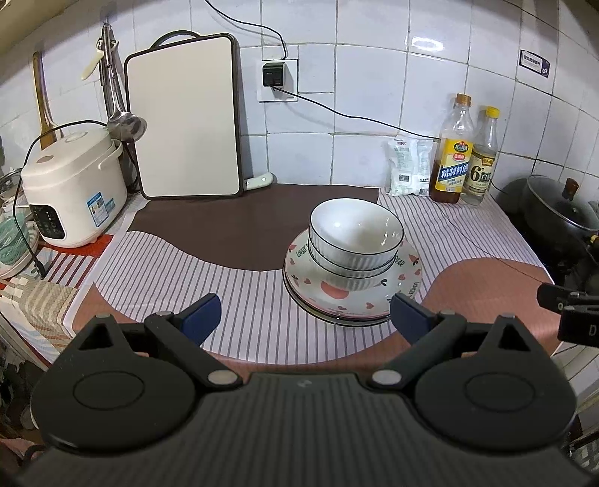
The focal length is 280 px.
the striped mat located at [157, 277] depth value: 44.1 centimetres
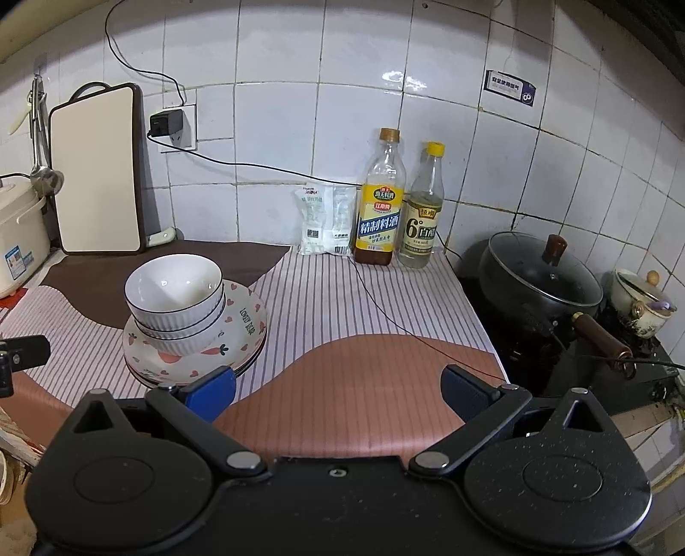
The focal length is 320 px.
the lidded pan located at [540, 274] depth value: 45.0 centimetres
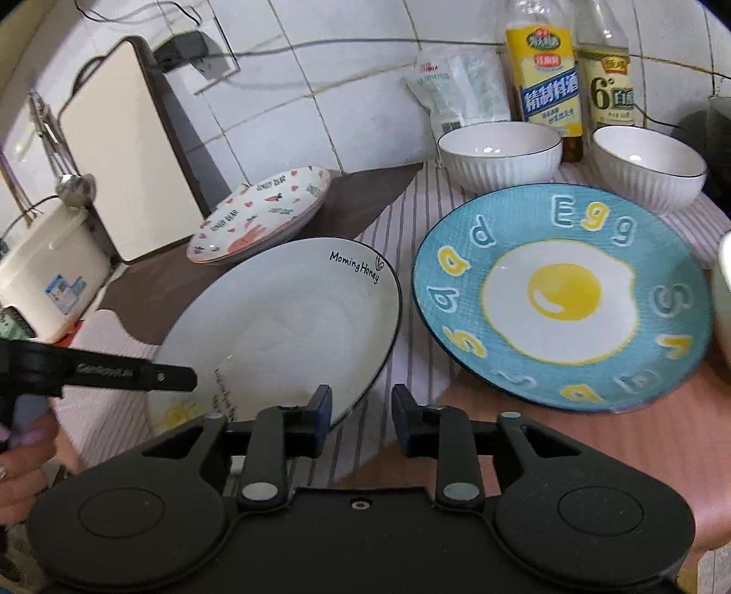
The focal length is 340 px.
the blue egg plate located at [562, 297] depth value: 19.6 centimetres
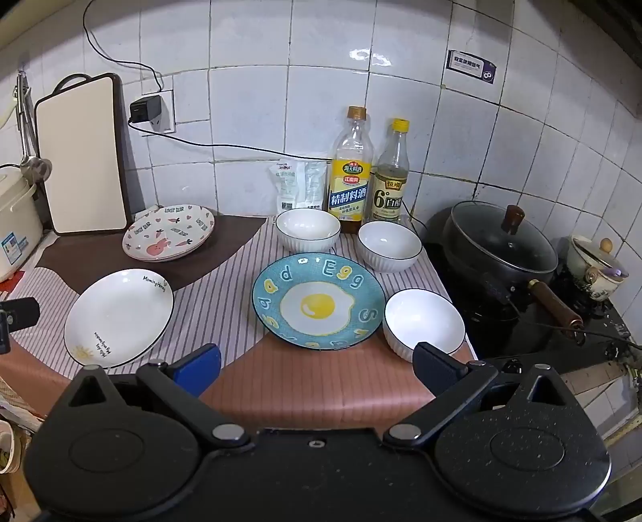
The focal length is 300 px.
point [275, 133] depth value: 54.6 centimetres
